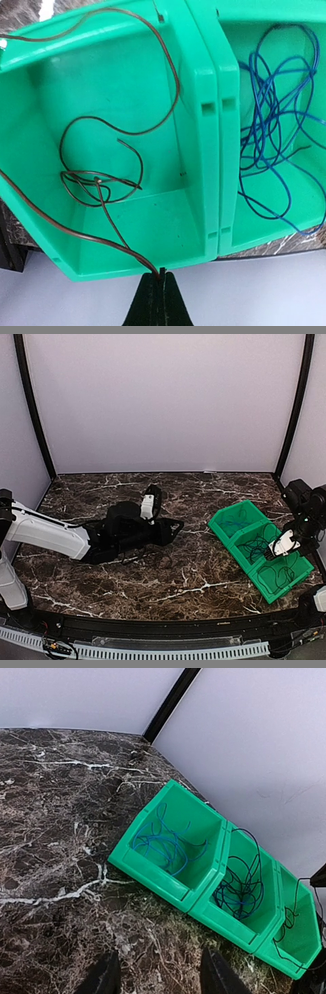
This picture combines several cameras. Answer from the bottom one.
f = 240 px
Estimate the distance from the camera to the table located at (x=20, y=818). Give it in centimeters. ~28.3 centimetres
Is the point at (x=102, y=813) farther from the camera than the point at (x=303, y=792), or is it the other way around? The point at (x=303, y=792)
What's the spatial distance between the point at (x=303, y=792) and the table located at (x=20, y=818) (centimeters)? ~59.9 centimetres
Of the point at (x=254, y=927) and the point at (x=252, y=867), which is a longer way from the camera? The point at (x=252, y=867)
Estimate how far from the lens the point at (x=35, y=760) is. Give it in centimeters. ~37.3 centimetres
